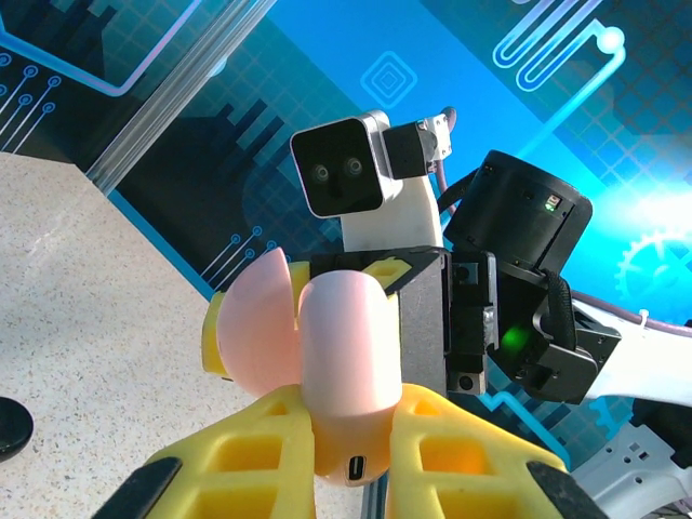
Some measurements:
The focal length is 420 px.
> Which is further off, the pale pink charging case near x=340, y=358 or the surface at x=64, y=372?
My answer is the surface at x=64, y=372.
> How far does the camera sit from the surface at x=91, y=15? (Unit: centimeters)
52.7 cm.
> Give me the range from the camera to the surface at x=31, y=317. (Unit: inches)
Maybe 15.8 in.
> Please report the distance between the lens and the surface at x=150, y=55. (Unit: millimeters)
It's about 652 mm away.
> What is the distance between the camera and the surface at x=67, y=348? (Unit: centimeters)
40.7 cm or so.
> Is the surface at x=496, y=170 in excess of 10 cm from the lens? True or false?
true
